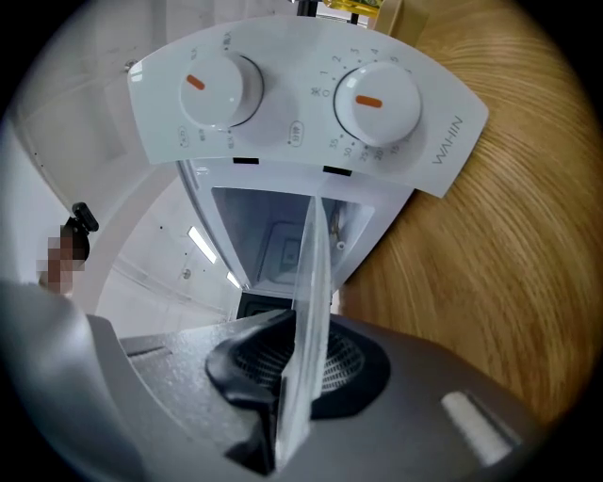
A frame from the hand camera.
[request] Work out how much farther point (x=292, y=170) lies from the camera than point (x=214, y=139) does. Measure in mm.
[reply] 48 millimeters.
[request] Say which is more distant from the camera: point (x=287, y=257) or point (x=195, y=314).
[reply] Point (x=195, y=314).
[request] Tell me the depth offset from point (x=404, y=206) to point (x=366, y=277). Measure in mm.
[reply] 77 millimeters.
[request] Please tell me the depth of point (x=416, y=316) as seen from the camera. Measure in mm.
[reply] 110 millimeters.
